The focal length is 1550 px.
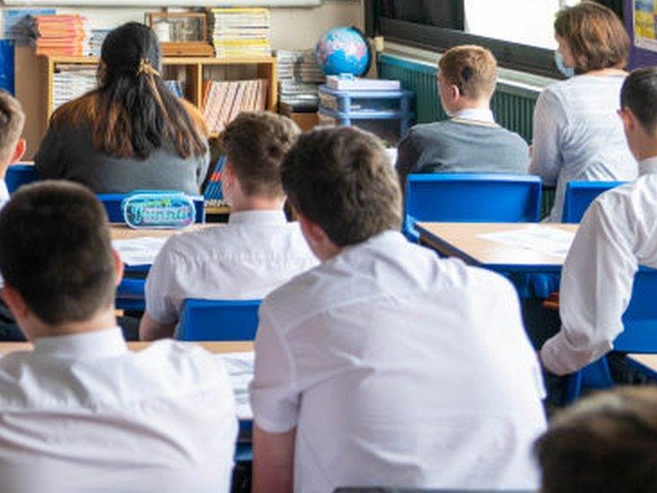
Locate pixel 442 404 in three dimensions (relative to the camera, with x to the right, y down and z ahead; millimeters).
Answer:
(178, 246, 2406)

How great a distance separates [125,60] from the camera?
593cm

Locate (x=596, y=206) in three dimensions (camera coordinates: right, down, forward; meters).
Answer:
(0.68, -0.10, 3.92)

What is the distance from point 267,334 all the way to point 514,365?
1.33 feet

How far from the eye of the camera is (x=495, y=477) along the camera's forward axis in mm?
2417

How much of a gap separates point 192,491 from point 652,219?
2.01m

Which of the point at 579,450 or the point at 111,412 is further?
the point at 111,412

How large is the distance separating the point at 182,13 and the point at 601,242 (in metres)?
5.79

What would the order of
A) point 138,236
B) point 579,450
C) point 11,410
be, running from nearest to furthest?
point 579,450, point 11,410, point 138,236

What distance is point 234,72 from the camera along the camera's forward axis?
969cm

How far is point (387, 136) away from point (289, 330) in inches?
276

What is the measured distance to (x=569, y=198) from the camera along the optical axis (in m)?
5.33

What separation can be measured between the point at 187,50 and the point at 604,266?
18.6 feet

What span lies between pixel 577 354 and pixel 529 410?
1463 millimetres

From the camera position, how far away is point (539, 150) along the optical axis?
6.19 metres

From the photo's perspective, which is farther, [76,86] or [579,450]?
[76,86]

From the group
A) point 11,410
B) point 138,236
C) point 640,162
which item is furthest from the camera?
point 138,236

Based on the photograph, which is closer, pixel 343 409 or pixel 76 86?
pixel 343 409

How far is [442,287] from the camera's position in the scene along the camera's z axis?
2467 millimetres

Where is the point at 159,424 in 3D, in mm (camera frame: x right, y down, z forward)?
(-246, 258, 2247)

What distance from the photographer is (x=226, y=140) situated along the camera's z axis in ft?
12.9

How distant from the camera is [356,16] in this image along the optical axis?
994cm

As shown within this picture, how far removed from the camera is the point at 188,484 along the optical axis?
7.56 feet
